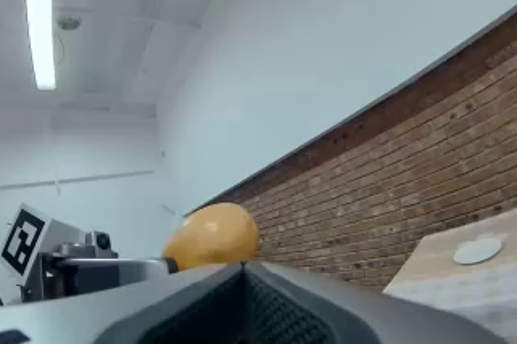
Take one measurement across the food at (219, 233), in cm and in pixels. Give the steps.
Physical size ≈ 6.9 cm
Opposite edges: (167, 242), (256, 228)
Size in pixels = √((256 - 167)² + (242 - 228)²) = 90 px
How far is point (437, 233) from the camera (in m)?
0.873
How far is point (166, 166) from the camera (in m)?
3.379
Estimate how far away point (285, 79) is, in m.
1.552
